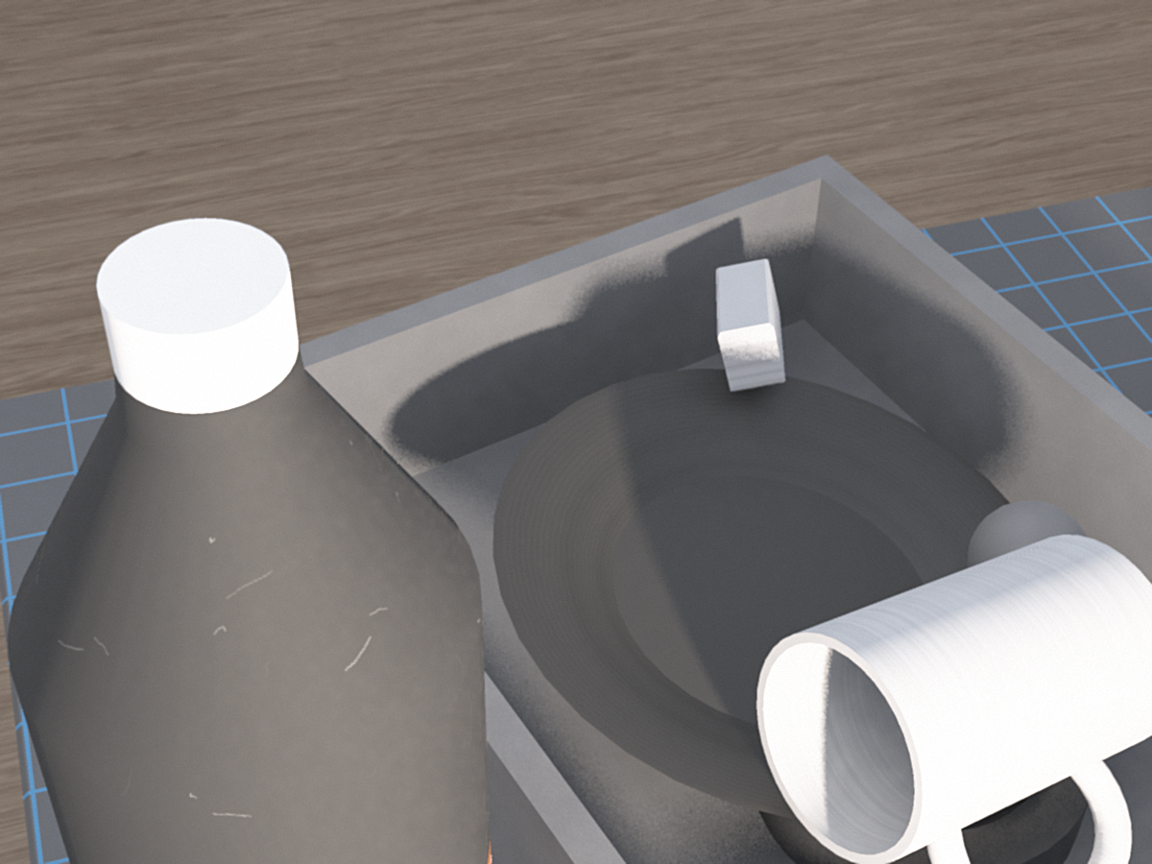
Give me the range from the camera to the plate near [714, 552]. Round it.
0.61 meters
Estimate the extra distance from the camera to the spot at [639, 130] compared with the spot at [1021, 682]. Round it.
1.96 meters
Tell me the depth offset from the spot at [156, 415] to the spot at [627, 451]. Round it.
0.34 meters
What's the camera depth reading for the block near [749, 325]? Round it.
0.64 meters
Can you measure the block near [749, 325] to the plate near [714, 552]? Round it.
0.08 meters
